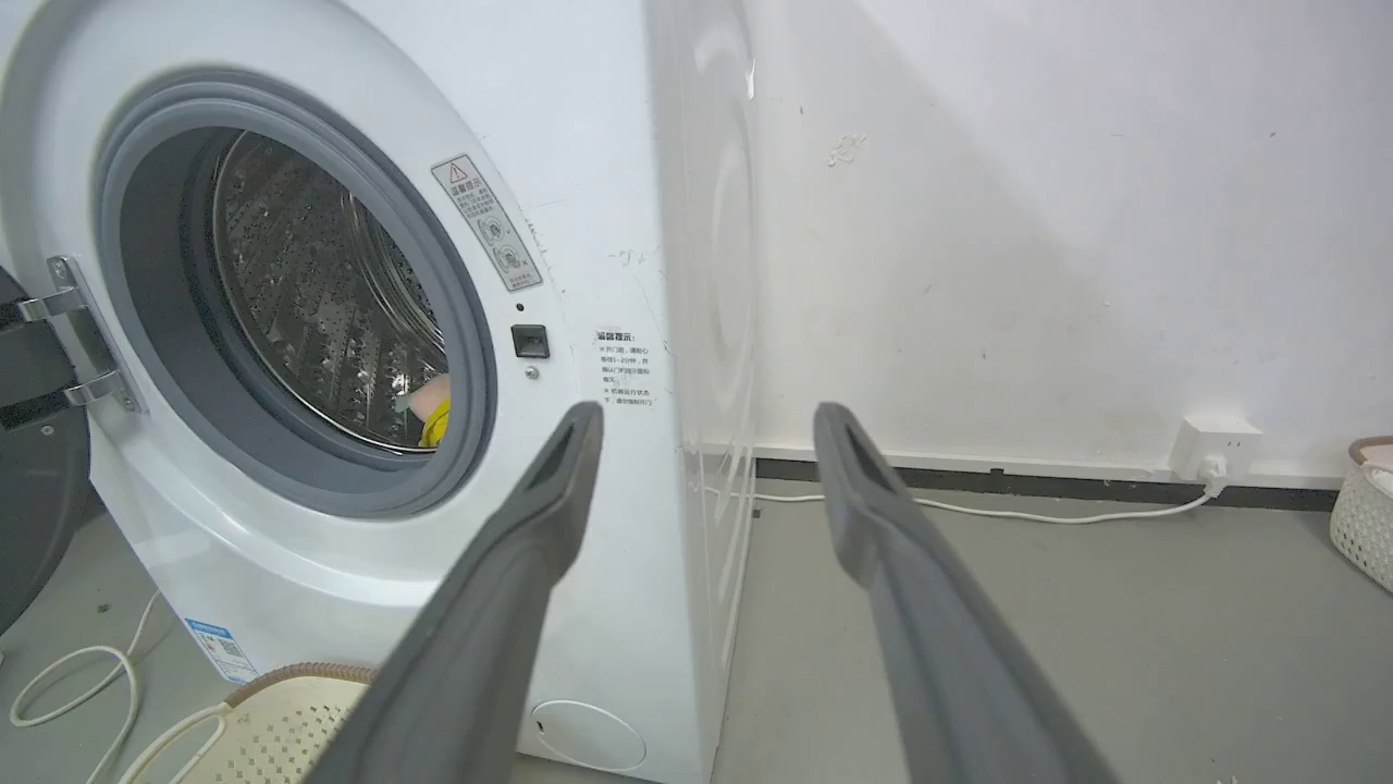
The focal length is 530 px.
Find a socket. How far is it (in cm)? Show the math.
Pixel: (1216, 437)
Edge pixels: (1174, 446), (1255, 450)
Apparent size = √((1255 - 1174)² + (450 - 446)²) = 81 px
Real size ≈ 10.9 cm
Distance from the camera = focal length × real size / apparent size = 530 × 10.9 / 81 = 71.3 cm
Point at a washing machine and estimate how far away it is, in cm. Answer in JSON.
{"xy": [544, 262], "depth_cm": 29.1}
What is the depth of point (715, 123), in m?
0.39
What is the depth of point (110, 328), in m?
0.43
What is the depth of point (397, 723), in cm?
5.3
